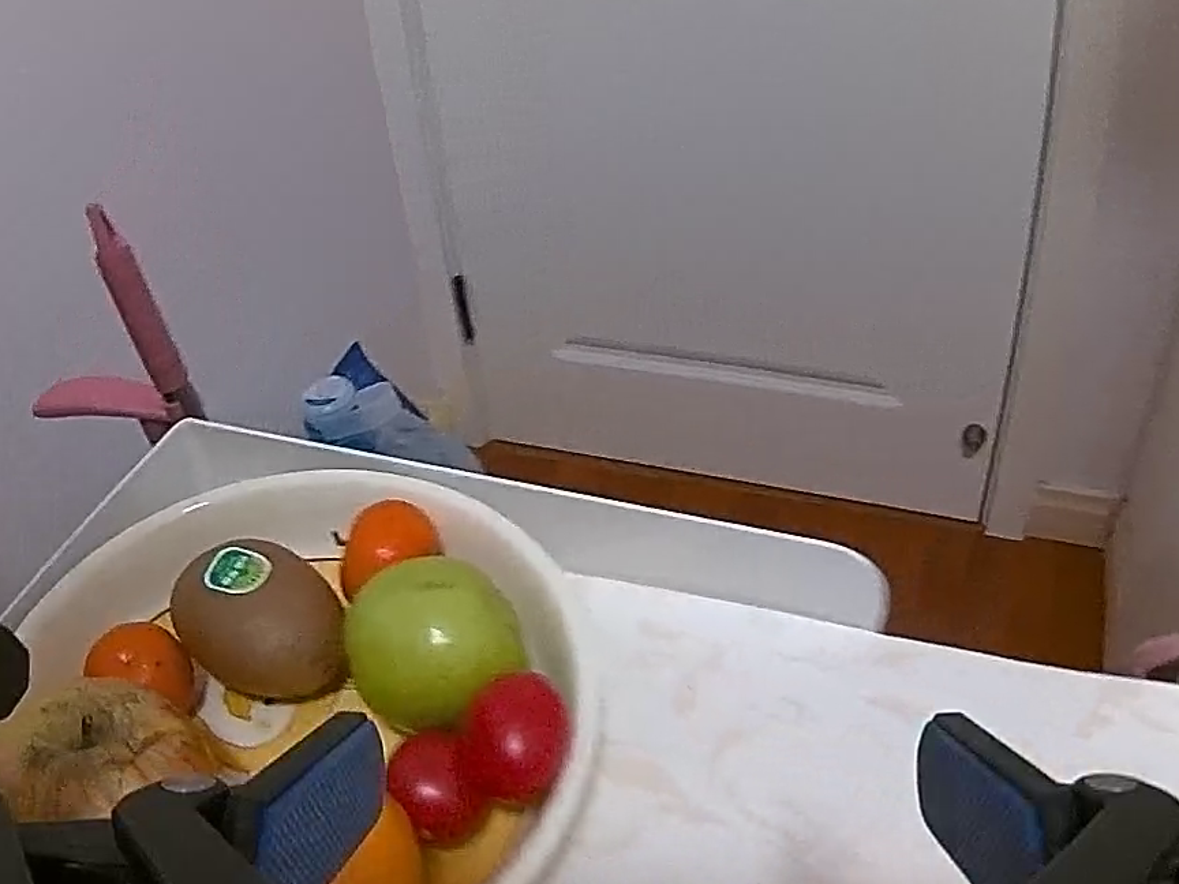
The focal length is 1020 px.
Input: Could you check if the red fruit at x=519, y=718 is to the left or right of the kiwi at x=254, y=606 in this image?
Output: Right.
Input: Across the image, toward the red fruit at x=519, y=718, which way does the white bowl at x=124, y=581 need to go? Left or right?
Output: Right.
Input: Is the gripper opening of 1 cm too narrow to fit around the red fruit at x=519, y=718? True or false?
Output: True.
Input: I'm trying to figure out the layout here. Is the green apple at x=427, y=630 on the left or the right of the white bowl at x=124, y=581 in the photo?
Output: Right.
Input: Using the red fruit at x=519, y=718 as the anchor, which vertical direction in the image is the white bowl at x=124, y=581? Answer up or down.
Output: Up.
